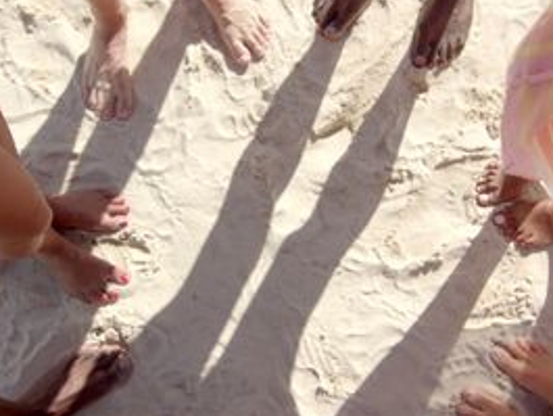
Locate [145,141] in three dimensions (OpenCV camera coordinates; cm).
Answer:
(-31, -16, 201)

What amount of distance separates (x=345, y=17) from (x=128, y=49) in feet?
1.73

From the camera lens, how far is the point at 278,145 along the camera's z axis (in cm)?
197

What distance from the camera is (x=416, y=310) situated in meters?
1.85

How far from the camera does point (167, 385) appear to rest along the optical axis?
185 cm

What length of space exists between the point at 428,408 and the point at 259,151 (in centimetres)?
69

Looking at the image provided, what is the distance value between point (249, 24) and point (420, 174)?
54 cm

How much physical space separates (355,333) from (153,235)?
51 centimetres

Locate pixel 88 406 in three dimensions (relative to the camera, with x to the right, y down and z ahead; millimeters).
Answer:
(-405, 427, 1829)

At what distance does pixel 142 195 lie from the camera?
1970 mm

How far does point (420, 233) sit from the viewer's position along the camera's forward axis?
1901mm

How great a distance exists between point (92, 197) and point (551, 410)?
1.11m

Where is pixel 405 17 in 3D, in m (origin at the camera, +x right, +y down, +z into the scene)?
(0.32, -0.46, 2.05)

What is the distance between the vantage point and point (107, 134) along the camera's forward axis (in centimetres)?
202

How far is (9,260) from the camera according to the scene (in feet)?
6.10

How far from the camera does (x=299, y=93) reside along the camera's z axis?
2.01 meters

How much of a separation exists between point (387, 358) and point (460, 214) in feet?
1.20

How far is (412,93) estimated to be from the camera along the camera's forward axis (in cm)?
199
